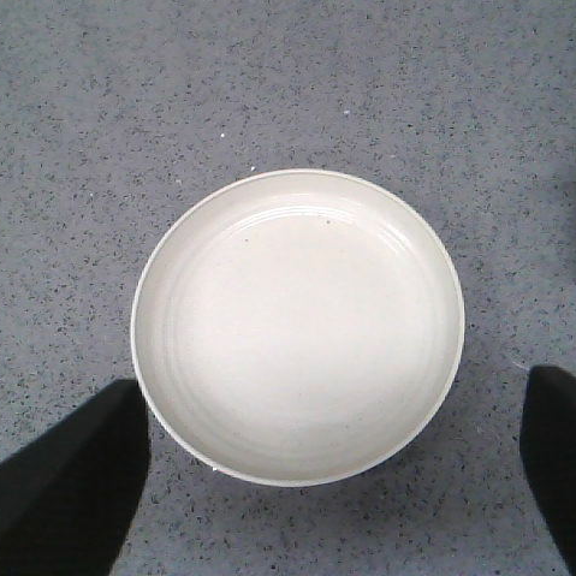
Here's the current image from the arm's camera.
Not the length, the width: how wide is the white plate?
Just about 19.3cm.
